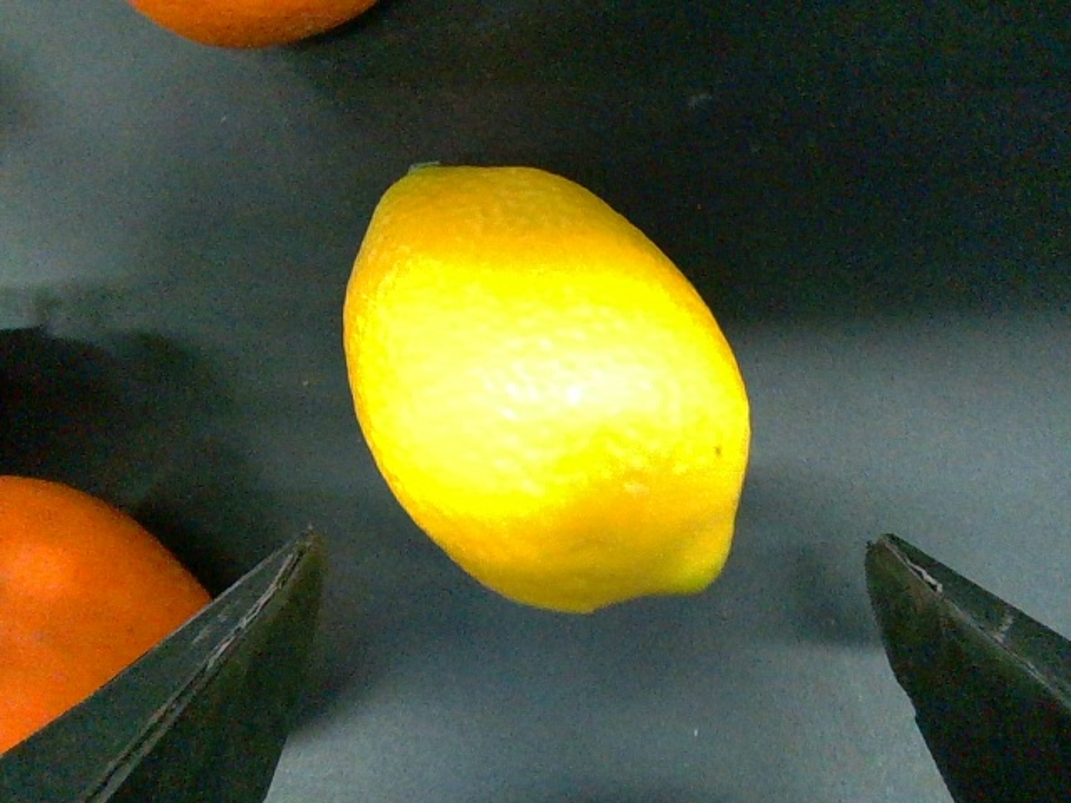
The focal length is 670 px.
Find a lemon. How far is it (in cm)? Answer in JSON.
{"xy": [544, 385], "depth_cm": 9.1}
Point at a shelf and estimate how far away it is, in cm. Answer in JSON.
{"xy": [871, 251], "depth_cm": 13.7}
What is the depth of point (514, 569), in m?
0.10
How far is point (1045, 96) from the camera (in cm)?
13.3
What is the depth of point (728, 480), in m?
0.10
